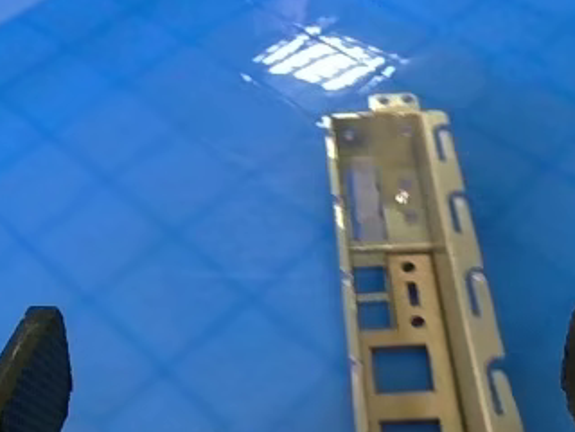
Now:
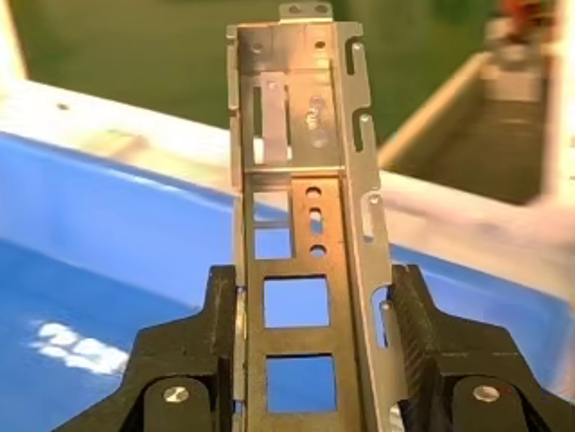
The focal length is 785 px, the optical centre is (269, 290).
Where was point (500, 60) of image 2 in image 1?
out of view
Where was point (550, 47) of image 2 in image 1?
out of view
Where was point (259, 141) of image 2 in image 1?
moved
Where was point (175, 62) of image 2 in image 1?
out of view
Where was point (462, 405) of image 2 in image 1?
on the gripper
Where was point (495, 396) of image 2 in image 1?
on the gripper
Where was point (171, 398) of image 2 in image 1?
on the gripper
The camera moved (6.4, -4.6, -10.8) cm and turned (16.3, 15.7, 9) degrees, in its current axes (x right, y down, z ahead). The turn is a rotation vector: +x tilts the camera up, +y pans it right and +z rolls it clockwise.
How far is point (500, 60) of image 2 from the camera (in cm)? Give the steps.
Same point in image 1: out of view, so can't triangulate
Depth ≈ 148.3 cm
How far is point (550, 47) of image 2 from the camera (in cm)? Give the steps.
Same point in image 1: out of view, so can't triangulate
Depth ≈ 150.5 cm
